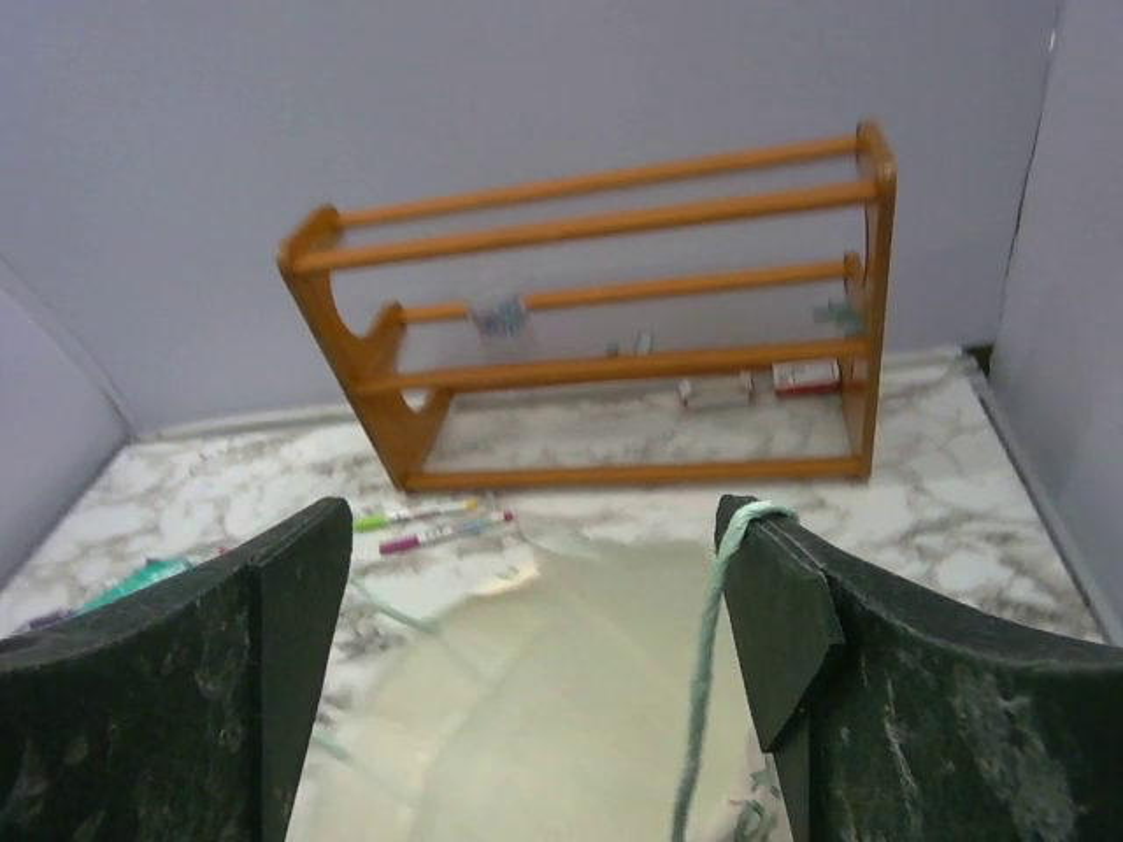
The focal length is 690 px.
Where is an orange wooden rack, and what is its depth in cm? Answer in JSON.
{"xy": [404, 434], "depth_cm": 76.5}
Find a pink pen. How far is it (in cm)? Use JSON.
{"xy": [469, 527], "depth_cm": 71.6}
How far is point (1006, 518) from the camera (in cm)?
59.1
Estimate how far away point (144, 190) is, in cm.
76.5
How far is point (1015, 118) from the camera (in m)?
0.618
